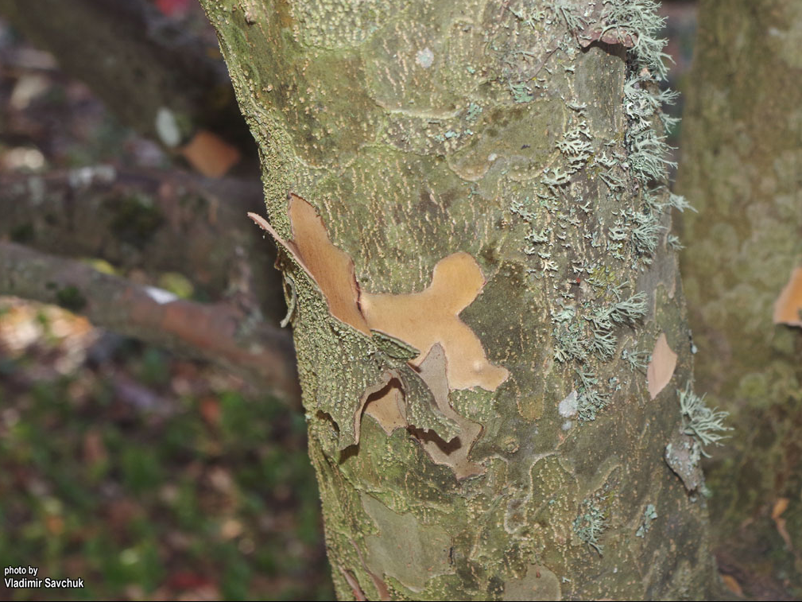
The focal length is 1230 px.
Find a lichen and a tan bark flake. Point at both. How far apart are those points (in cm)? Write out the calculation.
Lichen: at (701, 420), depth ≈ 40.9 cm
Tan bark flake: at (801, 295), depth ≈ 55.3 cm
Difference in the image plane ≈ 8.3 cm
Depth difference = 55.3 - 40.9 = 14.4 cm
Total distance = √(difference in the image plane² + depth difference²) = √(8.3² + 14.4²) = 16.6 cm
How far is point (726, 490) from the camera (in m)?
0.56
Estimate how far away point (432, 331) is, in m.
0.35
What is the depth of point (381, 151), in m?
0.34
